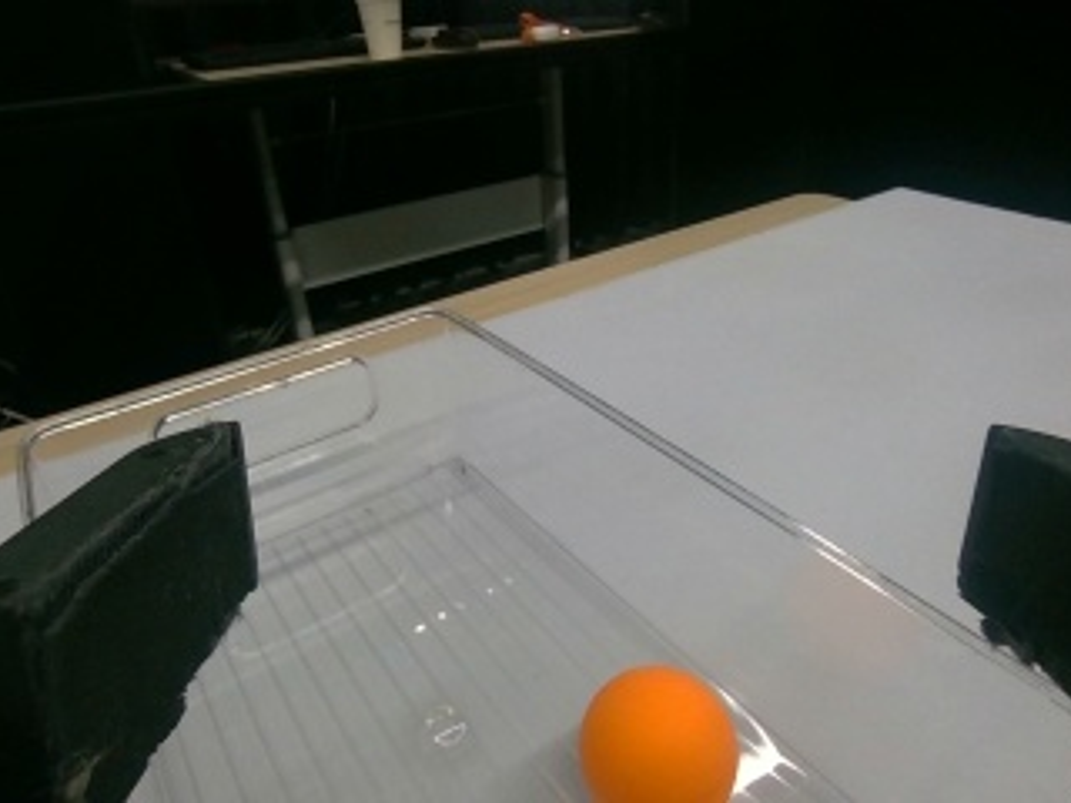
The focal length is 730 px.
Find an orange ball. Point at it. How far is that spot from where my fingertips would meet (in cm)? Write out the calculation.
Where the fingertips would meet: pixel (604, 449), depth ≈ 11.4 cm
Orange ball: pixel (657, 727), depth ≈ 17.7 cm
Forward = object depth - fingertip depth = 17.7 - 11.4 = 6.3 cm
Right of the fingertips ≈ 1.9 cm
Down from the fingertips ≈ 7.2 cm
Straight-line distance = √(forward² + right² + down²) = √(6.3² + 1.9² + 7.2²) = 9.8 cm
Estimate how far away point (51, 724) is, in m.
0.055
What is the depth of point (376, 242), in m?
1.848
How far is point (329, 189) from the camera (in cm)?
176.3
